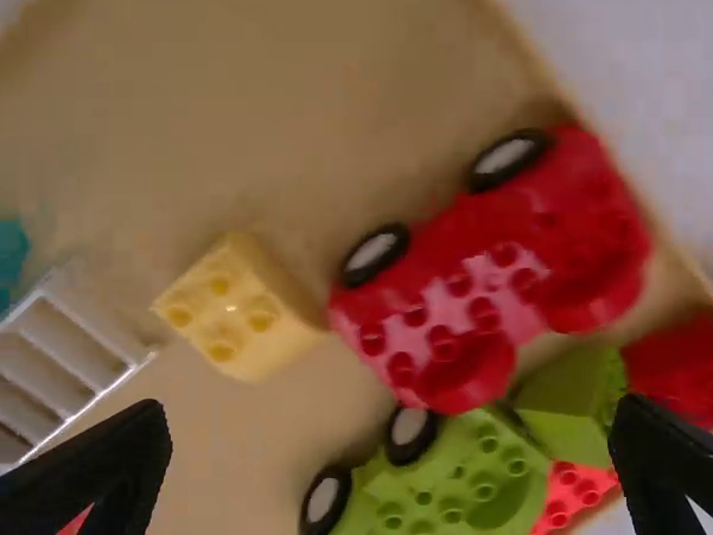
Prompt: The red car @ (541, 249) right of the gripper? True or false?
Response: true

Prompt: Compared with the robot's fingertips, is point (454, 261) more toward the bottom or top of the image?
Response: Point (454, 261) is closer to the top edge than the robot's fingertips.

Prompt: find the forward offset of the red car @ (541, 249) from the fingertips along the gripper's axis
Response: 48 millimeters in the pointing direction.

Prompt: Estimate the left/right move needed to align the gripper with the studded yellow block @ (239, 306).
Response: Approximately 47 millimeters to the left.

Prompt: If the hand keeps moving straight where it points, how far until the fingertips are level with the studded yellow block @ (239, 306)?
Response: 50 millimeters.

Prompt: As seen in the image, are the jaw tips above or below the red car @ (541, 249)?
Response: In the image, the jaw tips are below the red car @ (541, 249).

